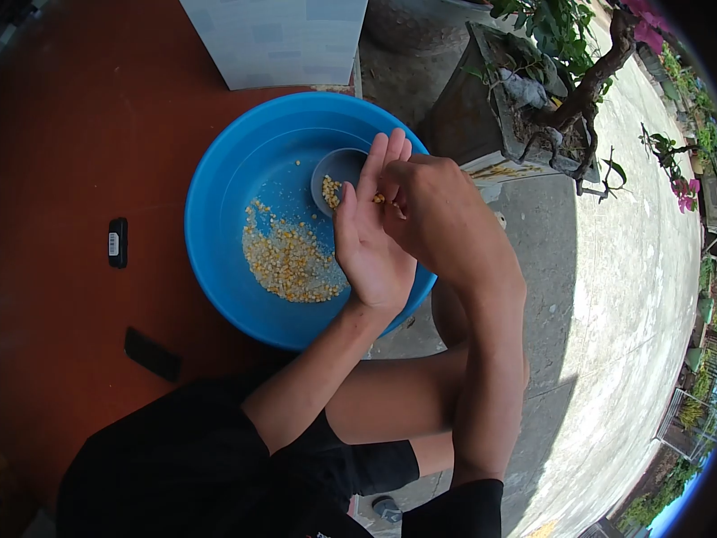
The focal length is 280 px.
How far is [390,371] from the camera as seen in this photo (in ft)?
1.050

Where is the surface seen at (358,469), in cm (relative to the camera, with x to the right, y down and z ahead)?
(1.0, 36.8, 40.8)

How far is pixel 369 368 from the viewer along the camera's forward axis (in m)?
0.326

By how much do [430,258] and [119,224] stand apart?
60.4cm

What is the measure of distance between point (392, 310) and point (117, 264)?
0.568 meters

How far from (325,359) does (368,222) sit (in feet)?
0.480

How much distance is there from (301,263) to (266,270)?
0.065 meters

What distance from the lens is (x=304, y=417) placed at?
11.49 inches

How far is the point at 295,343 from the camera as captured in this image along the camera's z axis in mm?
359

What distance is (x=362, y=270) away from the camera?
0.241 meters

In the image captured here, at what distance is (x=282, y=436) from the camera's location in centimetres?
28.9

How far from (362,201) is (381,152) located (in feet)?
0.182

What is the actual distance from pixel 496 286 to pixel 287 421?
26.7 cm

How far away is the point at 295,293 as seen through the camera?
482mm

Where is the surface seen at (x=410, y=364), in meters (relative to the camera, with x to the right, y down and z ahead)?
(0.067, 0.118, 0.325)

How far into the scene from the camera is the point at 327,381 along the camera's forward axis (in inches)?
11.26

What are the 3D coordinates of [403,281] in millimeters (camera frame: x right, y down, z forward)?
(45, 12, 275)

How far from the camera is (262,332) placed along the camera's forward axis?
14.04 inches
